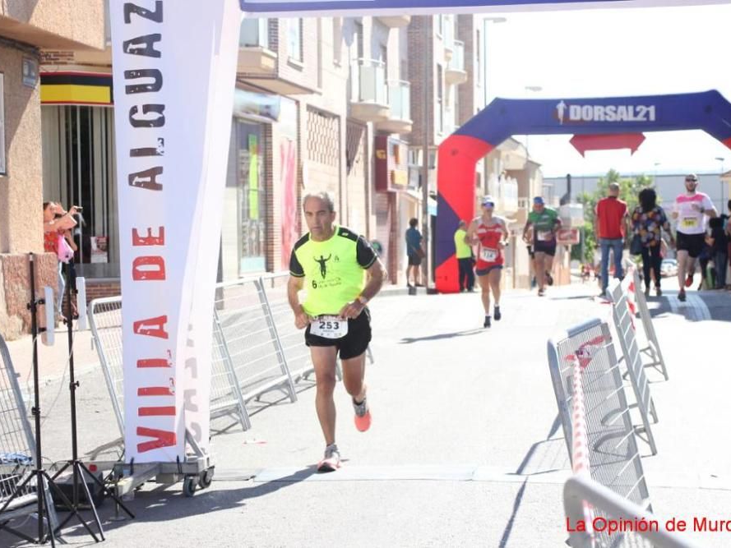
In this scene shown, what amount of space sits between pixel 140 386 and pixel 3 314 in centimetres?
1038

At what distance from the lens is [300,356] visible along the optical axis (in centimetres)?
1383

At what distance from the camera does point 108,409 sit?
12.3m

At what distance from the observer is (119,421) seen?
9.17 metres

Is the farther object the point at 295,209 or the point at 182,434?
the point at 295,209

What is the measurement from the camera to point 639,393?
905cm

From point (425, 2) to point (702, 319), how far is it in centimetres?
1182

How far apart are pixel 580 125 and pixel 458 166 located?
295 centimetres

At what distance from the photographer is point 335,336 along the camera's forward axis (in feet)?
29.3

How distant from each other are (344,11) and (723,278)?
18.0 meters

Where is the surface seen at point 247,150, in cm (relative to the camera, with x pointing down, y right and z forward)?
(-274, -261, 2966)

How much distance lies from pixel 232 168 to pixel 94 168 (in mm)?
4786

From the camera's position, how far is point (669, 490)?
25.2 ft

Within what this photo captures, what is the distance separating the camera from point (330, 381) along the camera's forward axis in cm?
893

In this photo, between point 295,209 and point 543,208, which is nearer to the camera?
point 543,208

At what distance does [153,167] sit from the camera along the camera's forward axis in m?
7.84

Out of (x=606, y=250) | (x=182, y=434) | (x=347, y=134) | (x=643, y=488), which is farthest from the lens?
(x=347, y=134)

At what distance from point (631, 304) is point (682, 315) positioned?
298 inches

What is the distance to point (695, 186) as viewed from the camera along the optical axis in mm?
22079

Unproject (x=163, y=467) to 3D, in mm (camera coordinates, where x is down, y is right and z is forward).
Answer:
(1157, -1211, 7995)

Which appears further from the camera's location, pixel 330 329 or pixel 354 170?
pixel 354 170

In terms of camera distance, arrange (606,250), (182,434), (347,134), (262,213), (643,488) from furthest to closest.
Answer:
(347,134)
(262,213)
(606,250)
(182,434)
(643,488)

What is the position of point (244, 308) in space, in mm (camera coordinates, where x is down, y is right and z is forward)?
(310, -1087, 12012)
